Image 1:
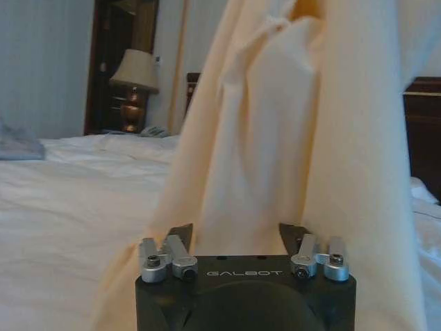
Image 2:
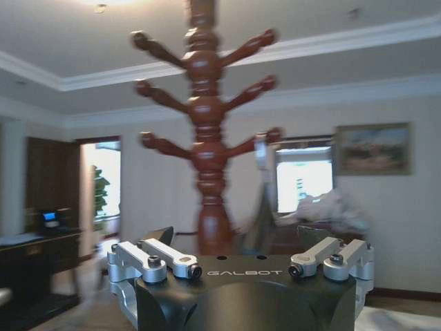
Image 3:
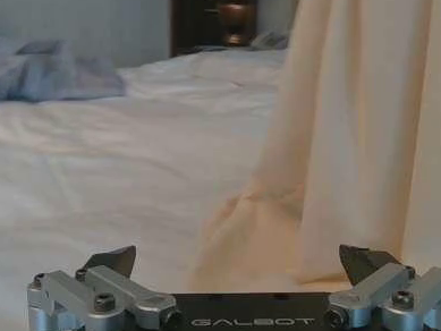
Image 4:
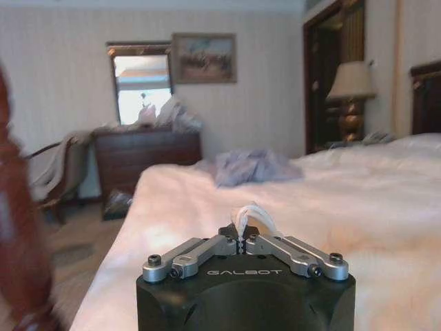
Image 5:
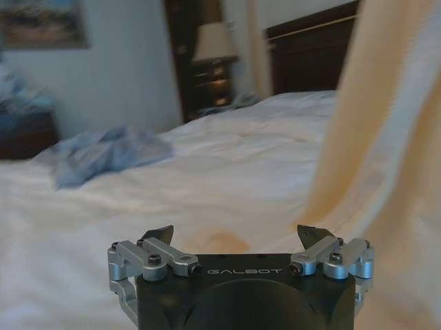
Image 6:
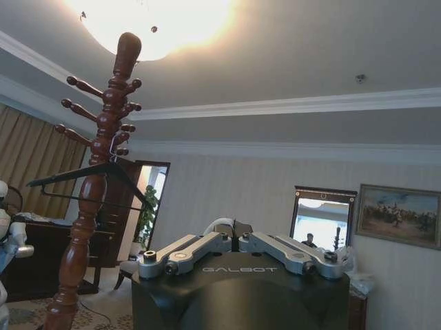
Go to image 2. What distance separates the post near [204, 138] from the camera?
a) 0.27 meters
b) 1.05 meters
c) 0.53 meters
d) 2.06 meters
c

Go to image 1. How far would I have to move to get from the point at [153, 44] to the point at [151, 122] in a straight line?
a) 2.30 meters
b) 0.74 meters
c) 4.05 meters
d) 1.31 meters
b

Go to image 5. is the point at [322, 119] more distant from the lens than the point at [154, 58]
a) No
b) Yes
a

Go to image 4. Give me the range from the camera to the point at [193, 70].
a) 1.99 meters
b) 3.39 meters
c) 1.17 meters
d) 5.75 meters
b

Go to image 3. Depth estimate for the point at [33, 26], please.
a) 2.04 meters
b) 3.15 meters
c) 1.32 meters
b

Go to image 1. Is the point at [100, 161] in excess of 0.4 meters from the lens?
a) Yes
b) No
a

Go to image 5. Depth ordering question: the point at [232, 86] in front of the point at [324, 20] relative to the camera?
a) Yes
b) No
b

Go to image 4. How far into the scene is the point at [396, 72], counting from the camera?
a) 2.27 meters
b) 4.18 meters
a

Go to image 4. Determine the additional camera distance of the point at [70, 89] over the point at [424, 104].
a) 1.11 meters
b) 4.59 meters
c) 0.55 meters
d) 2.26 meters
a

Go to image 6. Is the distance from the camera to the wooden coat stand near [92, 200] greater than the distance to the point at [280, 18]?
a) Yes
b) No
b

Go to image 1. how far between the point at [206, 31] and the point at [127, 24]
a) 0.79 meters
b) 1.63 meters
b

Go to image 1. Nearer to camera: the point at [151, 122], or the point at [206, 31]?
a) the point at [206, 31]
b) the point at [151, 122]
a

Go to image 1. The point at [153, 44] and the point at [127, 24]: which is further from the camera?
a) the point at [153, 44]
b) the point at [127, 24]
b

